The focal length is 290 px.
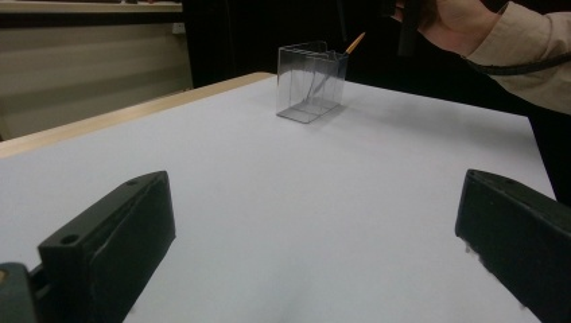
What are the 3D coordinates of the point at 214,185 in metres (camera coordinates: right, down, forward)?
(-0.070, 0.023, 0.288)

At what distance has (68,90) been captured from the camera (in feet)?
4.273

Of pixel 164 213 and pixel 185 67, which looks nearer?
pixel 164 213

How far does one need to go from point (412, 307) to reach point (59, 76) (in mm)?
1579

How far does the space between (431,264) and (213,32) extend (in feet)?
4.653

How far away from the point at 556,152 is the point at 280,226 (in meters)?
0.923

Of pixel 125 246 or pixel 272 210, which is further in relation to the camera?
pixel 272 210

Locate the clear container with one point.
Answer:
(310, 90)

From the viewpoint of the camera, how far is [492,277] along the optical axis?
210 mm

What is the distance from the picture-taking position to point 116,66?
145.3cm

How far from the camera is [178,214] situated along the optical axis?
247mm

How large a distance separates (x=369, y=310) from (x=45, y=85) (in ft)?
5.071

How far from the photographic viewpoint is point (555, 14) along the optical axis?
0.370 metres

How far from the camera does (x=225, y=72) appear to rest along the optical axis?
151.1cm

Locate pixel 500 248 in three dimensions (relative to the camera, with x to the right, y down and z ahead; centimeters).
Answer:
(5.8, 2.3, 7.9)

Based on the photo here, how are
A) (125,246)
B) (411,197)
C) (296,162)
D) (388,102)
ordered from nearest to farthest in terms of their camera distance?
(125,246) → (411,197) → (296,162) → (388,102)

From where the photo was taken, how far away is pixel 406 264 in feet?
0.708

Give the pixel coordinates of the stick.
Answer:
(357, 41)

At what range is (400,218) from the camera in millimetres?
261
